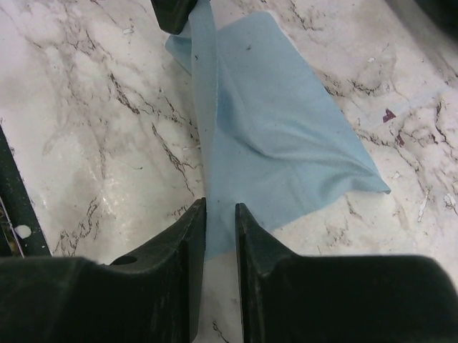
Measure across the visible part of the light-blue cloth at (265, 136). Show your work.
Real size ≈ 12.5 cm
Opposite edges: (224, 27), (296, 218)
Size in pixels = √((296 − 224)² + (218 − 27)²) = 204 px
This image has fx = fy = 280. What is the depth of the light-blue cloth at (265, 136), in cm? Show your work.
Depth = focal length × real size / size in pixels = 280 × 12.5 / 204 = 17.2 cm
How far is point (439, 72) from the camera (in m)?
0.18
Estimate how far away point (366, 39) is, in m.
0.18
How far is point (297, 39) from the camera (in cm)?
17.8
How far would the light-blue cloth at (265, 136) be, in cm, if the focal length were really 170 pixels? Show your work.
Depth = focal length × real size / size in pixels = 170 × 12.5 / 204 = 10.4 cm
